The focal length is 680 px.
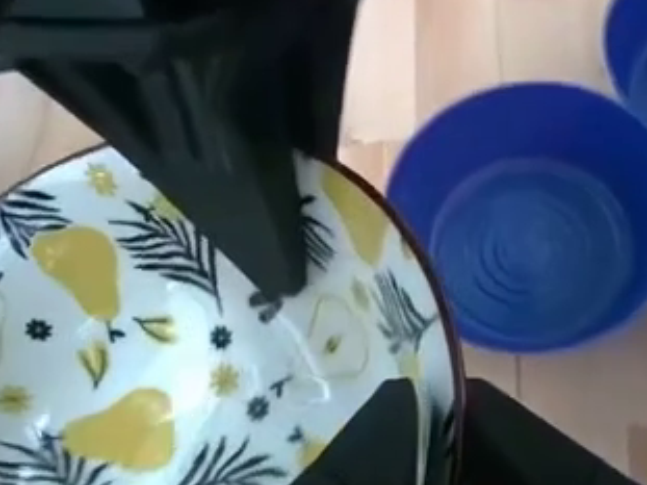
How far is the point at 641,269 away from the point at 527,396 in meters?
0.075

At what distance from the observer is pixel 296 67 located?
0.141 meters

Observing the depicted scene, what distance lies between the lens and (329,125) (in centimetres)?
14.9

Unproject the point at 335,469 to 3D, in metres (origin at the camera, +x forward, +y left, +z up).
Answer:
(0.071, -0.001, -0.025)

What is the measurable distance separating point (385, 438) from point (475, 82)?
30.9 centimetres

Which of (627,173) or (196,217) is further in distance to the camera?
(627,173)

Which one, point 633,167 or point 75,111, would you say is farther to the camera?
point 633,167

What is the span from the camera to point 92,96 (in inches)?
5.00

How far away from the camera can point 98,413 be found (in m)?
0.172

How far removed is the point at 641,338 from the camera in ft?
0.934

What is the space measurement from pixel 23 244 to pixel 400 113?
0.236m

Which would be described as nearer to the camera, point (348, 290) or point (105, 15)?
point (105, 15)

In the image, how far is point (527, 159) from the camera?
1.079ft

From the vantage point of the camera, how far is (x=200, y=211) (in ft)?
0.463

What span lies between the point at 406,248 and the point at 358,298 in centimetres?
2.5

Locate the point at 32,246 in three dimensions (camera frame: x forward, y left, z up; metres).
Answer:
(0.170, 0.070, -0.001)

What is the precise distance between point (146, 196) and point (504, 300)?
0.195m

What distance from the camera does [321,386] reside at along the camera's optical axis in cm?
15.5

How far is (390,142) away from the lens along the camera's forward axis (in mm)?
360

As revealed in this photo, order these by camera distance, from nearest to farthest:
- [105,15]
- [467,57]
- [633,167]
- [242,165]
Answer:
[105,15] → [242,165] → [633,167] → [467,57]

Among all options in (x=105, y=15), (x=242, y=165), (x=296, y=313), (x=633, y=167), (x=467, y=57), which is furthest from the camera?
(x=467, y=57)

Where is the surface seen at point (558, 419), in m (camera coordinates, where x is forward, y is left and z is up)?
(0.282, -0.103, -0.077)

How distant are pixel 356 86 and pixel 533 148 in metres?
0.108
